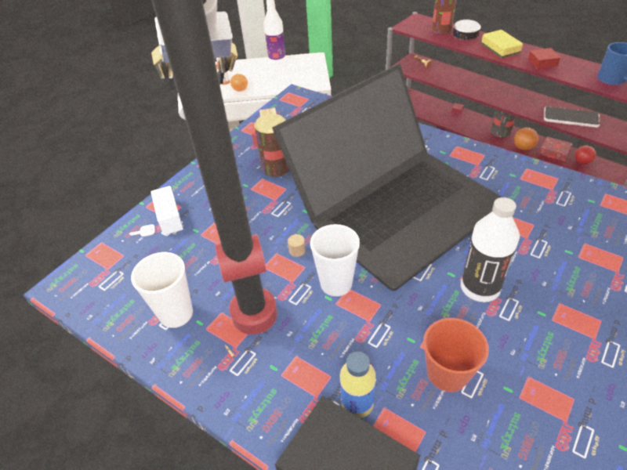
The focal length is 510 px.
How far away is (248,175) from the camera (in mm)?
1112

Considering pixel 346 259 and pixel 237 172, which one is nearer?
pixel 237 172

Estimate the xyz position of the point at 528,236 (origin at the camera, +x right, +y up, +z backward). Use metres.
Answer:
(0.401, -0.002, -0.943)

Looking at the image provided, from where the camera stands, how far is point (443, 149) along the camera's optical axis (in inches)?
44.71

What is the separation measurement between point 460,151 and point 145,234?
696mm

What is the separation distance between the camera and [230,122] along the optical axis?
7.394 ft

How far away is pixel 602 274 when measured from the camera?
34.38 inches

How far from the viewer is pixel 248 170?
3.684 feet

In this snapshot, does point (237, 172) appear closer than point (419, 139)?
Yes

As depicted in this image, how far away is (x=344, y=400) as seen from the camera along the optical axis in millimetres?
705

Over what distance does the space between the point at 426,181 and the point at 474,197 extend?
101 millimetres

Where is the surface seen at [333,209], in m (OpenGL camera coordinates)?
(0.040, 0.050, -1.002)

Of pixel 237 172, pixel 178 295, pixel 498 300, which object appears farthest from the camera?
pixel 498 300

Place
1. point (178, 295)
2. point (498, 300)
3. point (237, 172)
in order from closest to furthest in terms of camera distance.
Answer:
point (237, 172) < point (178, 295) < point (498, 300)

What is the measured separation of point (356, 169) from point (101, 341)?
56.4 cm

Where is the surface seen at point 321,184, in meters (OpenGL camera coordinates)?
(0.016, 0.098, -0.979)

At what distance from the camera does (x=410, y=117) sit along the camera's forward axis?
1074 millimetres

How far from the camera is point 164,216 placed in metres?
0.977

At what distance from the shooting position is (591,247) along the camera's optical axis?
3.007ft

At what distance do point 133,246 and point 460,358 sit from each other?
0.633m

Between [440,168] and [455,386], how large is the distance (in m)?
0.506

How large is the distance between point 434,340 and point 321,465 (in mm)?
245
